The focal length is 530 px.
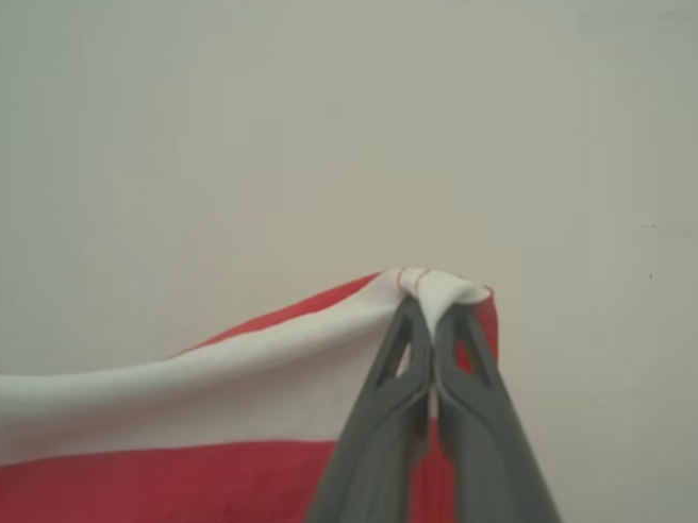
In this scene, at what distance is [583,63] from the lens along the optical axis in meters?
0.250

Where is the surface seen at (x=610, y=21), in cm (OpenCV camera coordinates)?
(13.0, -12.2, 24.8)

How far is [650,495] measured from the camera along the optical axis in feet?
0.725

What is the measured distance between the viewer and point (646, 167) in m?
0.236

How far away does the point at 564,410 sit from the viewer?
235 mm

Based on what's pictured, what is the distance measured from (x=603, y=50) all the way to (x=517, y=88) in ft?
0.154

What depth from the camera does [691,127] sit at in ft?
0.754

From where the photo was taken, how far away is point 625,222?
236mm

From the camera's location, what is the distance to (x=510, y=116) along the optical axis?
0.844ft

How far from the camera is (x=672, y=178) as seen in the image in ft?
0.758

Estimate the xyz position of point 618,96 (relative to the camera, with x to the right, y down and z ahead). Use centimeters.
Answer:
(13.3, -8.4, 24.3)

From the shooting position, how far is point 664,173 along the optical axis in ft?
0.763

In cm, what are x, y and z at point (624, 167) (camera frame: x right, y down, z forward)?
(13.5, -4.8, 23.9)
